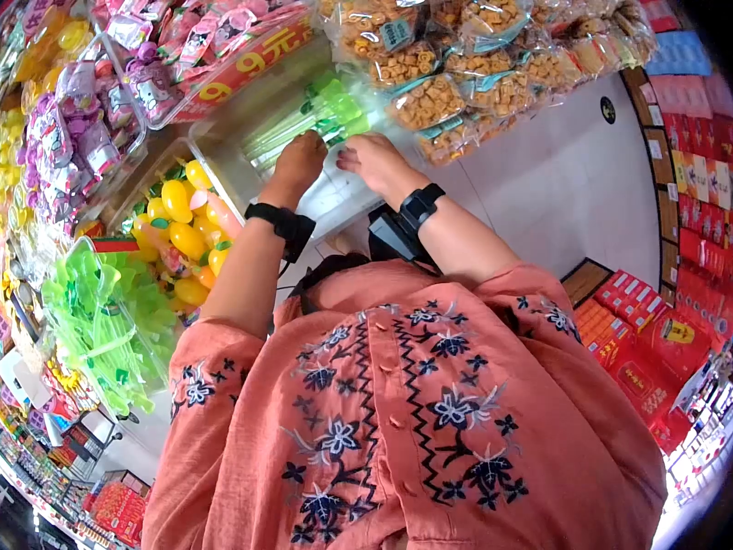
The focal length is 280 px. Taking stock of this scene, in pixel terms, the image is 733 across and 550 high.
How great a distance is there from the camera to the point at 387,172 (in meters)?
0.349

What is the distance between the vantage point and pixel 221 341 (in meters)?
0.249

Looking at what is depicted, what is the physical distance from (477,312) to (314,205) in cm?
41.3

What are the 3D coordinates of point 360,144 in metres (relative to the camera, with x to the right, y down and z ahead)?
(-0.005, -0.179, 0.360)

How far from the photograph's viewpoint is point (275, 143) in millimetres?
497

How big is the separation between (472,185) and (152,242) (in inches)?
51.55

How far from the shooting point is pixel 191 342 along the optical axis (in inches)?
9.58

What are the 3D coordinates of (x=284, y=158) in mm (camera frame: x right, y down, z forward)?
(-117, -171, 376)

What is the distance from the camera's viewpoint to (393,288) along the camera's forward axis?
1.136ft

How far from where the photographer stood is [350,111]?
485 millimetres

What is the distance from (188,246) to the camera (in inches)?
17.63

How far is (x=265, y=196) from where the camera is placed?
0.336m

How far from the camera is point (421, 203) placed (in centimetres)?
32.7

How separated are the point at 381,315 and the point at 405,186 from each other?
0.173 metres

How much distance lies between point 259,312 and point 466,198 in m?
1.250

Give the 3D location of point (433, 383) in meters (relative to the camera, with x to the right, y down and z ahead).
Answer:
(0.046, 0.073, 0.176)
